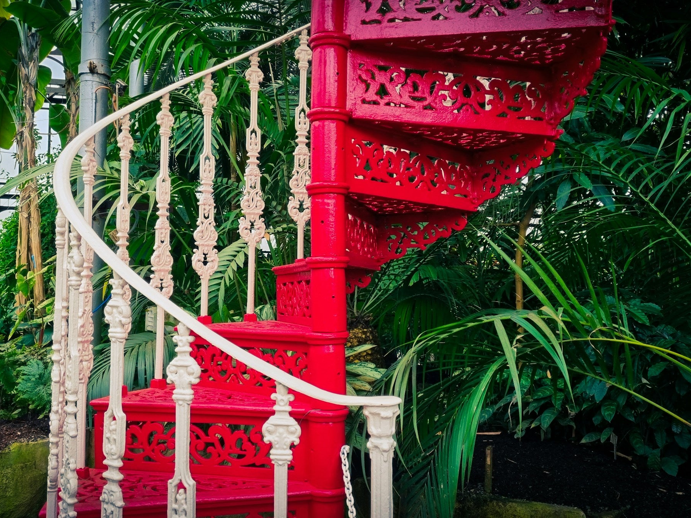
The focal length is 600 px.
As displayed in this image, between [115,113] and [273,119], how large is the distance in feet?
4.44

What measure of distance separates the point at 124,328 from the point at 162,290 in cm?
65

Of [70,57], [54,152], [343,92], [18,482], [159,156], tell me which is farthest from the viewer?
[54,152]

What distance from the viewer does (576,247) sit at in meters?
2.27

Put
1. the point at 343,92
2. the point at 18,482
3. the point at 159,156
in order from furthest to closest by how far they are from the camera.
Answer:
the point at 159,156 → the point at 18,482 → the point at 343,92

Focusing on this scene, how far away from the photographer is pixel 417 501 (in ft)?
6.01

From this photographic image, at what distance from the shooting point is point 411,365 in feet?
5.69

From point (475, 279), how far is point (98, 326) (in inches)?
74.6

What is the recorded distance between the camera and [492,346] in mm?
1848

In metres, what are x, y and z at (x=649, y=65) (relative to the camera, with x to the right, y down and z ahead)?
(1.42, -0.91, 2.93)

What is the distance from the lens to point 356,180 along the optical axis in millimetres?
1996

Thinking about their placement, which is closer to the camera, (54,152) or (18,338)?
(18,338)

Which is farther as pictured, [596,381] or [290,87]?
[290,87]

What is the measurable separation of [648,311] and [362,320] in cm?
120

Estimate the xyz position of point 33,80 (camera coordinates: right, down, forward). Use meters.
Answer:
(-1.86, -1.06, 3.47)

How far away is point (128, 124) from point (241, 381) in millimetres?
984

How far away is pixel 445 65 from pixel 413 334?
115 centimetres

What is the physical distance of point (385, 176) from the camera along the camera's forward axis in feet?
6.83

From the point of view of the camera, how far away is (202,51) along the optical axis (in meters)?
2.56

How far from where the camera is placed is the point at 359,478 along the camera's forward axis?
8.22 feet

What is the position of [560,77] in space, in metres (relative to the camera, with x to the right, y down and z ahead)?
(0.74, -0.63, 2.14)

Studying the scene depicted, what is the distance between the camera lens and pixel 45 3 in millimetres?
3205
